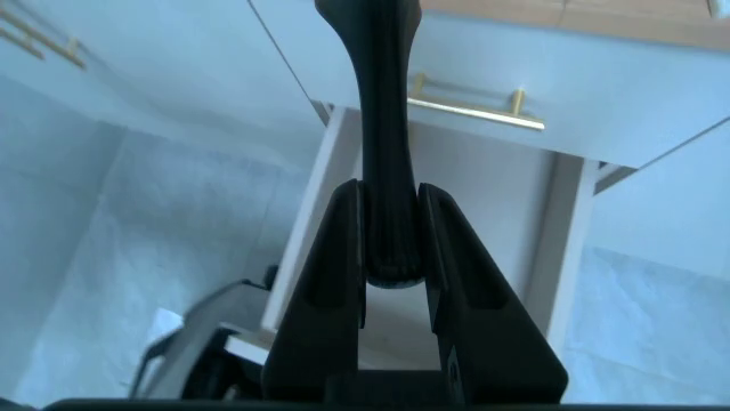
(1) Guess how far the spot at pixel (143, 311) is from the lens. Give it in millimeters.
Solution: 1105 mm from the camera.
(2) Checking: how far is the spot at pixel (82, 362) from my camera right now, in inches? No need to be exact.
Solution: The camera is 44 in from the spot at pixel (82, 362).
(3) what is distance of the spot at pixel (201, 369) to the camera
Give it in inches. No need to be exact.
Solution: Estimated at 31 in.
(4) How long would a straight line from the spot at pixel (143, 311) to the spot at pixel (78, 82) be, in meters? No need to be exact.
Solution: Close to 0.67 m.
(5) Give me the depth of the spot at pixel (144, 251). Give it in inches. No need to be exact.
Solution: The depth is 45 in.
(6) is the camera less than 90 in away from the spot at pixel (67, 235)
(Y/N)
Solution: Y
